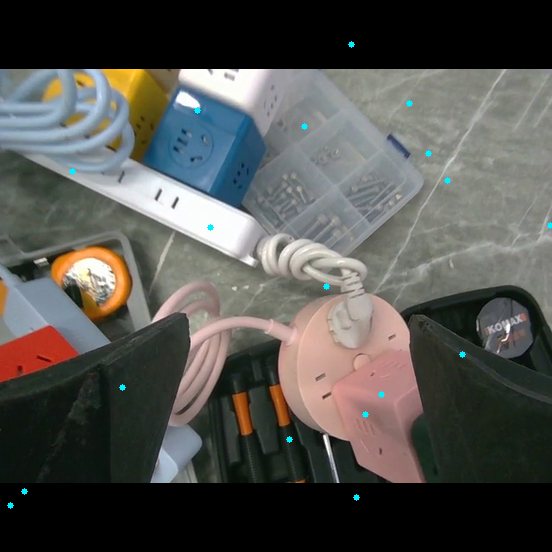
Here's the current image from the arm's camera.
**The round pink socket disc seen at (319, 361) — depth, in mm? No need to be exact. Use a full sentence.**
Seen from the camera, the round pink socket disc seen at (319, 361) lies at a depth of 241 millimetres.

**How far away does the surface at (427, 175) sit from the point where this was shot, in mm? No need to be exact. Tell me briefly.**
The surface at (427, 175) is at a depth of 366 millimetres.

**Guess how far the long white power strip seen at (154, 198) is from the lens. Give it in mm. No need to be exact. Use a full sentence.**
The long white power strip seen at (154, 198) is at a depth of 258 millimetres.

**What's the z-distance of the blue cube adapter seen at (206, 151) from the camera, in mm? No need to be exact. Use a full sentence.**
The z-distance from the camera to the blue cube adapter seen at (206, 151) is 253 millimetres.

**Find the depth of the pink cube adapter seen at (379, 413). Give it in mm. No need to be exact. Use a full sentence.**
The distance between the camera and the pink cube adapter seen at (379, 413) comes out to 202 millimetres.

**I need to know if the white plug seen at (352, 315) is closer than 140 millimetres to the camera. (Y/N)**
N

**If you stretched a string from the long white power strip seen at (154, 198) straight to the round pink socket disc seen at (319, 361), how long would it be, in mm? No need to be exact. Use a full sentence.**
The long white power strip seen at (154, 198) and the round pink socket disc seen at (319, 361) are 153 millimetres apart.

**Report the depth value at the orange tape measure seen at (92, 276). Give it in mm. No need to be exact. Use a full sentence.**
From where the picture was taken, the orange tape measure seen at (92, 276) is about 315 millimetres away.

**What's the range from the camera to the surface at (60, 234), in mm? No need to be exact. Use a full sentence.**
The surface at (60, 234) appears at a camera distance of 349 millimetres.

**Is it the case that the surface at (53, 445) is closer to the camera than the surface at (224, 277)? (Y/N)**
Y

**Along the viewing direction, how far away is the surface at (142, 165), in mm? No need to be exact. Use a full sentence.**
The camera sees the surface at (142, 165) at a depth of 264 millimetres.

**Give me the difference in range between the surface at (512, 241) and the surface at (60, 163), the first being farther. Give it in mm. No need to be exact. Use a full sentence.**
The extra depth of the surface at (512, 241) over the surface at (60, 163) is 112 millimetres.

